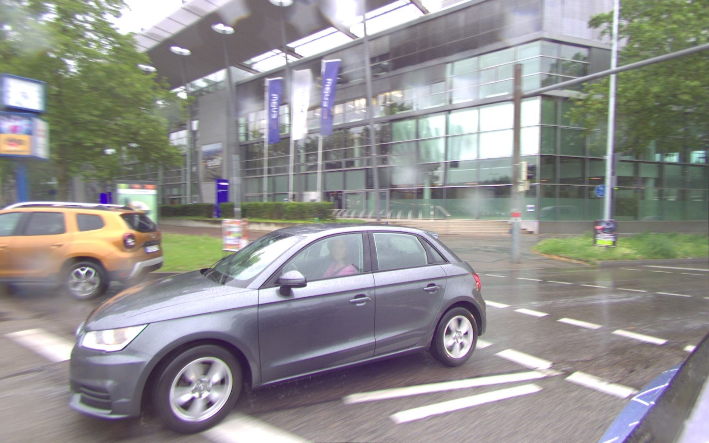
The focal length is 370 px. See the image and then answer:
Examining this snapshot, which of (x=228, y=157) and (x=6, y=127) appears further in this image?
(x=228, y=157)

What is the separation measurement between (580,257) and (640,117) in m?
11.7

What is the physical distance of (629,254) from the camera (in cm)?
1251

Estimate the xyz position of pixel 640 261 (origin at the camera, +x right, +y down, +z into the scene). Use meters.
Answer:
(9.71, 1.44, 12.25)

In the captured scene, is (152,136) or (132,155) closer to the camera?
(152,136)

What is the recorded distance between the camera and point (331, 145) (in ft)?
143

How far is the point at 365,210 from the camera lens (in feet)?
111

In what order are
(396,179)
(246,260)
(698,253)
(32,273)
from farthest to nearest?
(396,179), (698,253), (32,273), (246,260)

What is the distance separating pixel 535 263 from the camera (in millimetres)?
11585

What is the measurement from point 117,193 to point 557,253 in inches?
642

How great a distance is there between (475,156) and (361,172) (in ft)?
35.2

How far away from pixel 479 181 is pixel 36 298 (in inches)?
1038

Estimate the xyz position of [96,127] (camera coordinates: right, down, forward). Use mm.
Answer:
(-14253, -4837, 20628)

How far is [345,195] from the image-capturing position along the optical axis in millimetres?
35392

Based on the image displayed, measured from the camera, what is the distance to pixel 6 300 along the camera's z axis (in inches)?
242

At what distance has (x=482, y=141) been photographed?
27.2 metres

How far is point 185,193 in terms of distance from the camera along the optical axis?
58600 mm

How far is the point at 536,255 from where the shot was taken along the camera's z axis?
43.8 feet

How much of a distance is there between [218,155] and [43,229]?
41.0 m

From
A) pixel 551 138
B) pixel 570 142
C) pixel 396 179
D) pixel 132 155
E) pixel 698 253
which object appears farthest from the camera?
pixel 396 179

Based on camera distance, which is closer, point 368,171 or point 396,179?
point 368,171

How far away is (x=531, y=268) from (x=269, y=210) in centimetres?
1657

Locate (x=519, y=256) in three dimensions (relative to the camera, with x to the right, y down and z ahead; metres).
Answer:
(5.49, 1.22, 11.86)
